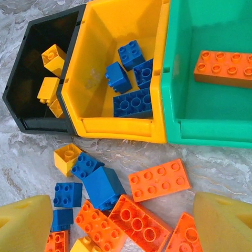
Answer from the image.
### whats the distance to the loose legos at (x=106, y=189) from the gripper fingers
(Unit: m) Reply in plain English.
Around 0.146m, I'd say.

